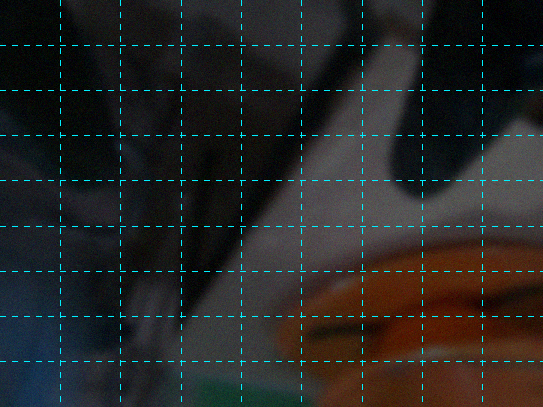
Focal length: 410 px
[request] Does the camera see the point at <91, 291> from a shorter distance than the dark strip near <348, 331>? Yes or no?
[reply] No
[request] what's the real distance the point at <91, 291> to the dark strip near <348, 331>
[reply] I get 12.6 inches.
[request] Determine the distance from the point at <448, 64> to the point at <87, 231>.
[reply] Just about 24.9 inches.
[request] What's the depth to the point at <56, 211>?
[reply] Looks like 21.8 inches.
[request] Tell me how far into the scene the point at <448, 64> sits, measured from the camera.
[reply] Close to 2.6 inches.
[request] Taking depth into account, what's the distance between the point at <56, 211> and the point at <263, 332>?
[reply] My estimate is 14.5 inches.
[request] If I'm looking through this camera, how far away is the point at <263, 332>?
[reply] The depth is 12.9 inches.
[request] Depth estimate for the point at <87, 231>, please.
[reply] 24.3 inches or so.
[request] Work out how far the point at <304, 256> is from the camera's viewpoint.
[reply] Somewhere near 10.1 inches.
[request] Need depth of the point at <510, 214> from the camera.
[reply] Depth: 9.1 inches.
